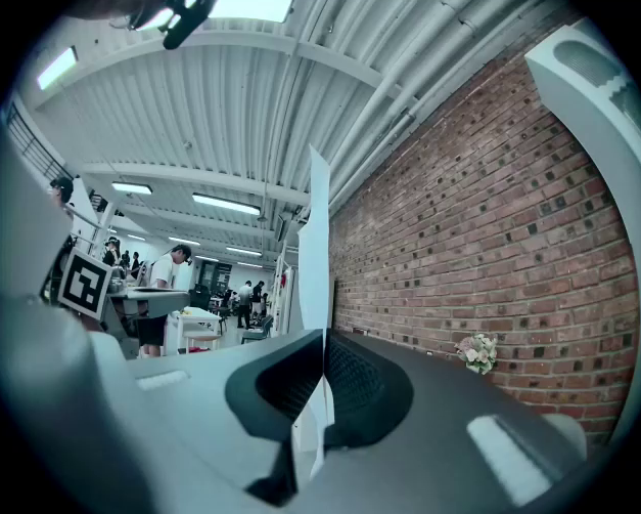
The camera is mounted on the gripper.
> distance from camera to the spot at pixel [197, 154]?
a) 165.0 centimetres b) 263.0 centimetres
a
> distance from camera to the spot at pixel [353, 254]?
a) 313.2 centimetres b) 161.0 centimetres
b
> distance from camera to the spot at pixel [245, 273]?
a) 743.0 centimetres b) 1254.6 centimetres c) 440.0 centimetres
c
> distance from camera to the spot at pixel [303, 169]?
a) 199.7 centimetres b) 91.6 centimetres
a
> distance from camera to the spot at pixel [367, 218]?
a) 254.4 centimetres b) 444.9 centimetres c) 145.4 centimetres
c
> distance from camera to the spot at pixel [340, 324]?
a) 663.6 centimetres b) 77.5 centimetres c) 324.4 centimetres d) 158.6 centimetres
d
